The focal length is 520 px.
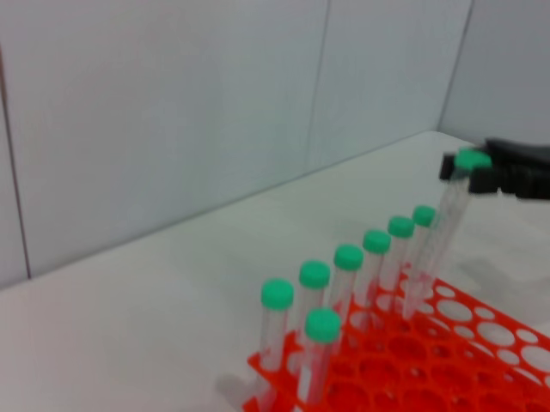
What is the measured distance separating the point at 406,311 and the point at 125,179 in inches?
11.87

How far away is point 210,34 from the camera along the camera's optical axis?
21.04 inches

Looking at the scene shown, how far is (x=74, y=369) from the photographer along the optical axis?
1.339ft

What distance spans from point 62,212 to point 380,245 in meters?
0.30

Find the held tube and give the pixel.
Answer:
[451, 210]

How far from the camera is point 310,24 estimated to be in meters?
0.63

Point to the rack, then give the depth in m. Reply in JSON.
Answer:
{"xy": [447, 344], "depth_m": 0.399}

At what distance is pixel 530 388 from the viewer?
15.11 inches

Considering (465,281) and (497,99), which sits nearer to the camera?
(465,281)

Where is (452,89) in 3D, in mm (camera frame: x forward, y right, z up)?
(954, 331, 215)

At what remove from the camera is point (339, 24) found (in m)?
0.67

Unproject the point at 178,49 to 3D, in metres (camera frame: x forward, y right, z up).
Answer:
(0.514, -0.089, 0.156)

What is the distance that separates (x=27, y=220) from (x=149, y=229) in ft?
0.46

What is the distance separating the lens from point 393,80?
81.6 cm

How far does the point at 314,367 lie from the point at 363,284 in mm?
113

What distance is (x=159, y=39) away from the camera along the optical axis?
0.49 meters

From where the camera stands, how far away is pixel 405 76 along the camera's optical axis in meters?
0.84

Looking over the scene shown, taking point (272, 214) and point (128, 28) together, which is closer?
point (128, 28)

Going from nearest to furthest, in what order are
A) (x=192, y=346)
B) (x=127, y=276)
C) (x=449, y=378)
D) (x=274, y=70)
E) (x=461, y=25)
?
(x=449, y=378) < (x=192, y=346) < (x=127, y=276) < (x=274, y=70) < (x=461, y=25)
